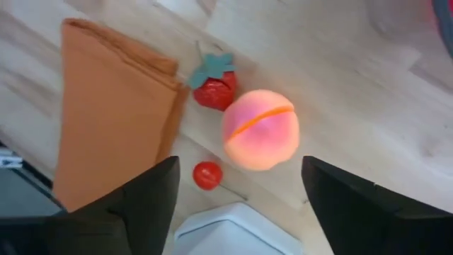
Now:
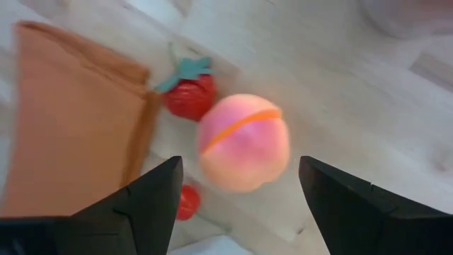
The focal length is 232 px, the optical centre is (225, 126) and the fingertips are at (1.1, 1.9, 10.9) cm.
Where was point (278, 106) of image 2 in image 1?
[291, 101]
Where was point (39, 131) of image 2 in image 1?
[84, 116]
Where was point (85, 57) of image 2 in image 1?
[123, 53]
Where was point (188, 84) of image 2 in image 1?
[215, 82]
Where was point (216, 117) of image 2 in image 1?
[238, 111]
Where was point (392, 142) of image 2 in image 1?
[388, 132]
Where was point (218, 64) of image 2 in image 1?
[239, 60]
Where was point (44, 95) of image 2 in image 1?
[87, 85]
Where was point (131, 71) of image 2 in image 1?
[162, 64]
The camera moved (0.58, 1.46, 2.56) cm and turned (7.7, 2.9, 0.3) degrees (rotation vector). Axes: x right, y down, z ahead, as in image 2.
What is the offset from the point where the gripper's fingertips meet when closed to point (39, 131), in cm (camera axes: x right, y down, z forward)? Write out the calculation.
In image 1: (84, 116)
Lens distortion: small
Corrected for the turn = (84, 116) rotated by (-7.7, -2.9, -0.3) degrees = (67, 148)
Shift in x = 67 - 39 = 28 px
Pixels from centre = 67 - 225 = -158 px
Depth = (focal length × move right - pixels from centre × move ahead) / shift = (232 × 0.58 - (-158) × 2.56) / 28 = (134.56 - (-404.48)) / 28 = 539.04 / 28 = 19.3 cm
Right of the camera ≈ -15.7 cm
Down from the camera ≈ 0.4 cm
Offset = (right, down, depth) - fingertips = (-15.7, 0.4, 19.3) - (1.1, 1.9, 10.9) = (-16.8, -1.5, 8.4) cm
Between the fingers? no
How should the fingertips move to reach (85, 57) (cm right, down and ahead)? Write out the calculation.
In image 1: (123, 53)
Lens distortion: small
Corrected for the turn = (123, 53) rotated by (-7.7, -2.9, -0.3) degrees = (112, 85)
Shift in y = 85 - 57 = 28 px
Pixels from centre = 85 - 126 = -41 px
Depth = (focal length × move down - pixels from centre × move ahead) / shift = (232 × 1.46 - (-41) × 2.56) / 28 = (338.72 - (-104.96)) / 28 = 443.68 / 28 = 15.8 cm
Right of the camera ≈ -9.7 cm
Down from the camera ≈ -4.8 cm
Offset = (right, down, depth) - fingertips = (-9.7, -4.8, 15.8) - (1.1, 1.9, 10.9) = (-10.8, -6.7, 4.9) cm
Between the fingers? no
